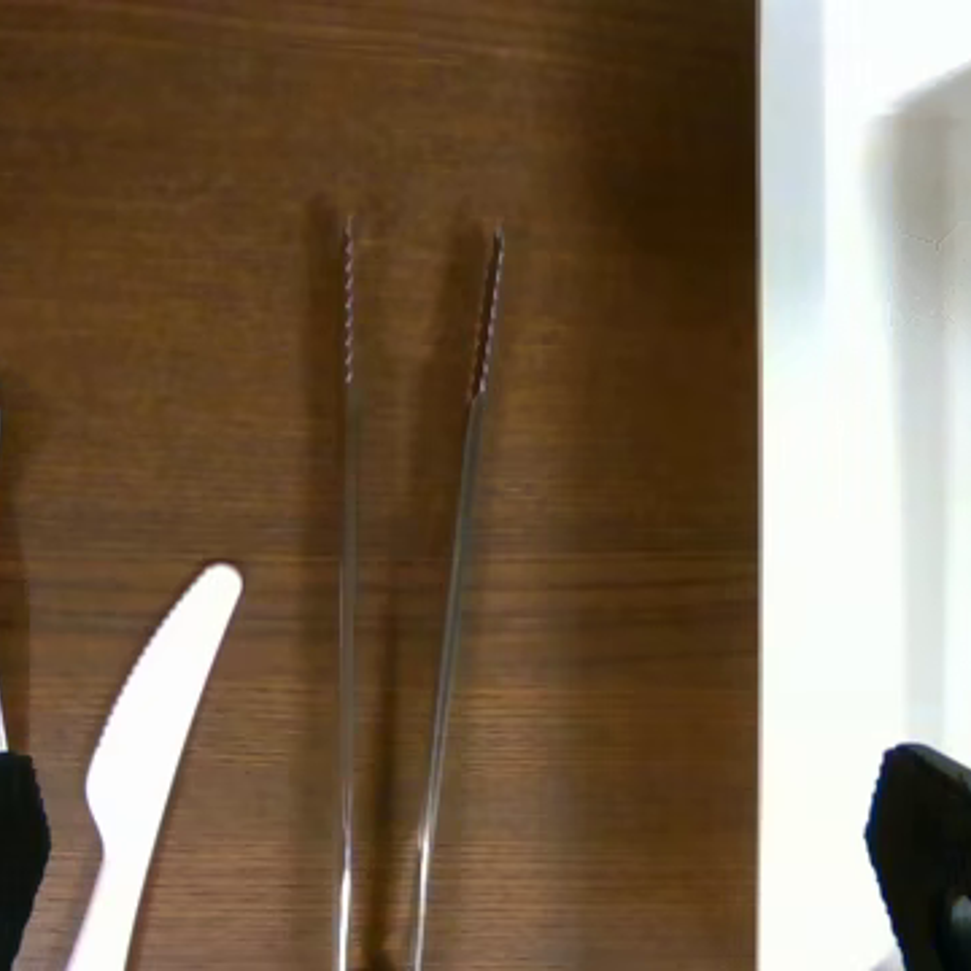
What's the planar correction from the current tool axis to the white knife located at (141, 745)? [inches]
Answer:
It's 3.4 in to the left and 3.8 in down.
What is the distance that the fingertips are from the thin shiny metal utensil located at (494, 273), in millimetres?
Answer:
approx 180 mm
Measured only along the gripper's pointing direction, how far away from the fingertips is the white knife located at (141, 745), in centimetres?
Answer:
11.1 cm.
